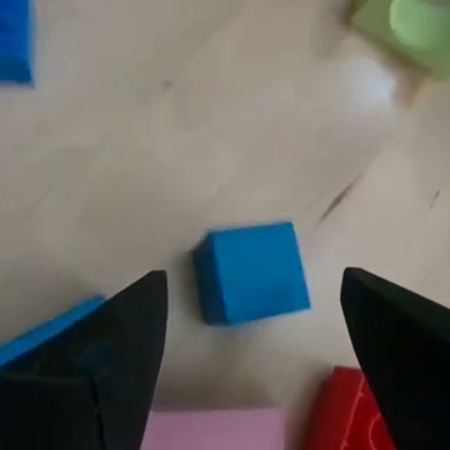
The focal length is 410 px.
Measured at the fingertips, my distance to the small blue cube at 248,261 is 2.1 cm.
